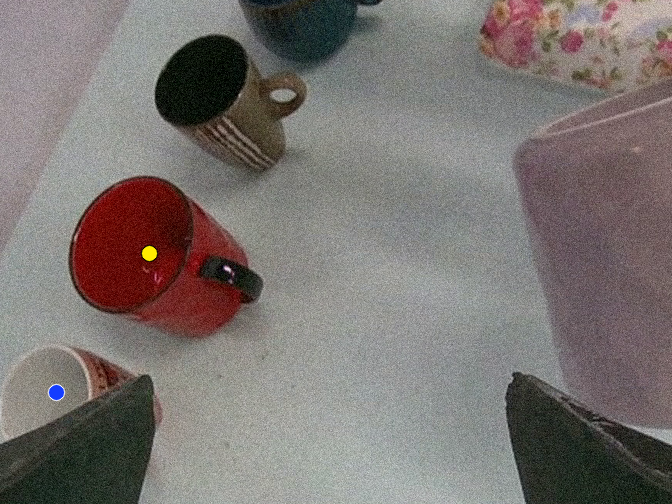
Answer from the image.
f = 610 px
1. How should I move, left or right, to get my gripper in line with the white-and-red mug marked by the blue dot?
left
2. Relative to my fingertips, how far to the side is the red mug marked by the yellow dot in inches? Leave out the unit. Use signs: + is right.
-5.2
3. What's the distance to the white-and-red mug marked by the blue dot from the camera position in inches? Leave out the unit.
15.4
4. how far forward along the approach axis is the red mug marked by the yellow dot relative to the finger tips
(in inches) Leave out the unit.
9.1
